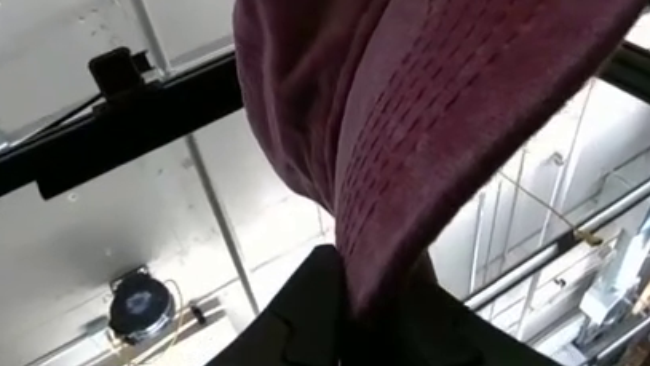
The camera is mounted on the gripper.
**Say whether the spot at column 131, row 344 sits closer to the lens than the spot at column 190, row 290 does. True or false?**
True

**Say whether the spot at column 75, row 328 sits closer to the lens than the spot at column 21, row 90 does. True or false?**
False

**Say whether the spot at column 155, row 167 sits closer to the lens than the spot at column 532, row 107 does. True or false?**
False

**Compute the depth of the spot at column 139, row 186 in camera coordinates. (Unit: meters) Round it.**
2.3 m

**Give an estimate of the distance between the spot at column 75, row 328 and the spot at column 155, row 167. (Unit: meters) Round it.**
1.0 m

